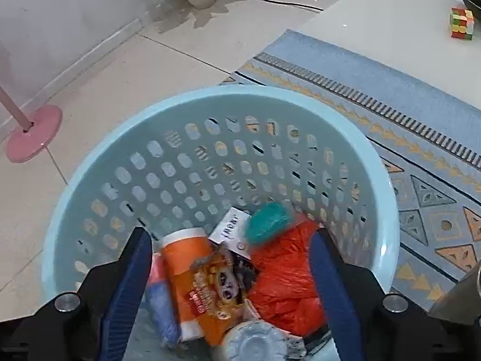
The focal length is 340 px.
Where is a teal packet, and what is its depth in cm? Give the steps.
Position in the image: (268, 222)
Edge pixels: (245, 236), (290, 207)
Apparent span = sqrt((290 - 245)^2 + (236 - 207)^2) = 54 px
True span ≈ 5.7 cm
Depth = focal length * true span / apparent span = 340 * 5.7 / 54 = 35.9 cm
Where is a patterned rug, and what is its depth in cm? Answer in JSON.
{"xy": [445, 105], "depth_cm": 53.2}
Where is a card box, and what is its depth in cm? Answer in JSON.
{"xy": [232, 229], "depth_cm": 39.0}
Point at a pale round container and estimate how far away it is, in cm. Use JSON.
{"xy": [250, 349], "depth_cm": 22.6}
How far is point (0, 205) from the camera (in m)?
1.286
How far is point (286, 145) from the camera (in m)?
0.311
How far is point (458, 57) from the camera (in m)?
0.597
